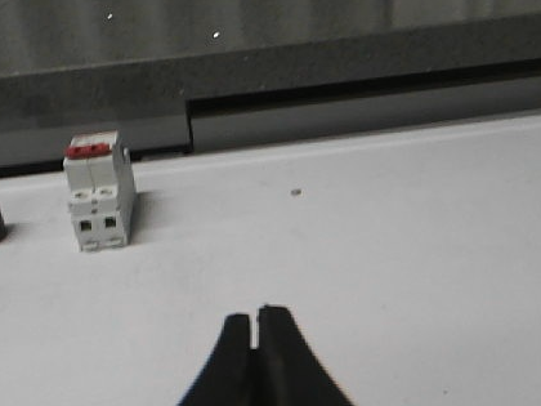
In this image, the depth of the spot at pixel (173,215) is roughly 49.3 cm.
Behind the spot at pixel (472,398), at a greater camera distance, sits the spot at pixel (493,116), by 26.9 cm.
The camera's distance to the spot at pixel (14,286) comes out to 43.4 cm.
